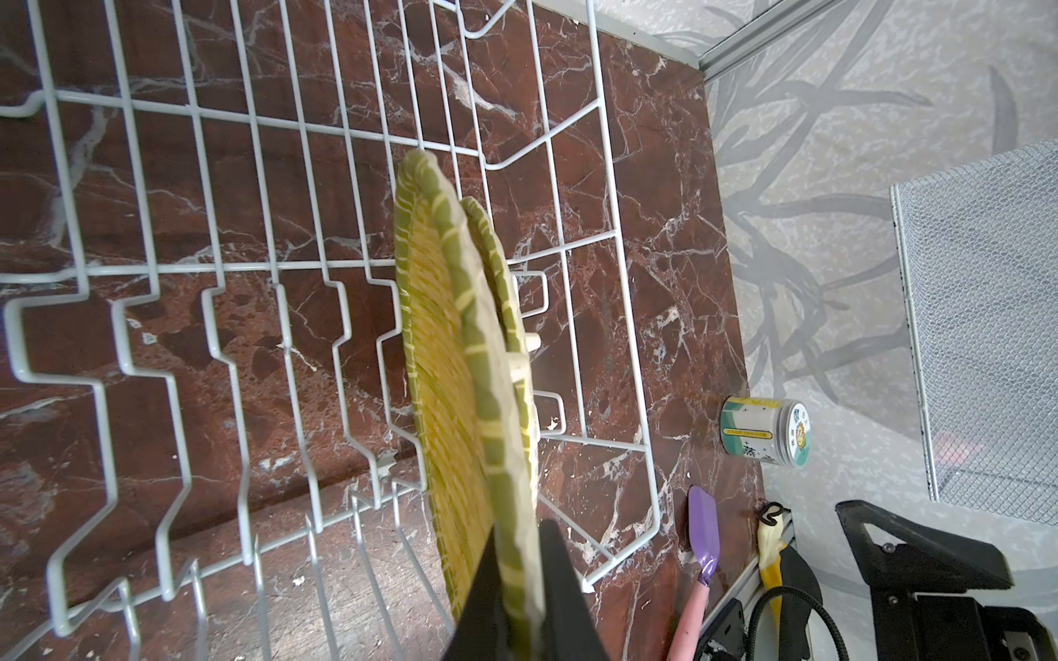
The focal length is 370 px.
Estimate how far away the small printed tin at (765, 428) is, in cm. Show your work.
Real size ≈ 7.9 cm
Edge pixels: (763, 461), (767, 399)
Size in pixels = √((767 - 763)² + (461 - 399)²) = 62 px
Distance from the camera = focal length · real size / size in pixels = 370 · 7.9 / 62 = 47.1 cm
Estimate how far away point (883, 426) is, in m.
0.540
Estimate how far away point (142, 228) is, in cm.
19.0
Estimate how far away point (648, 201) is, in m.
0.475
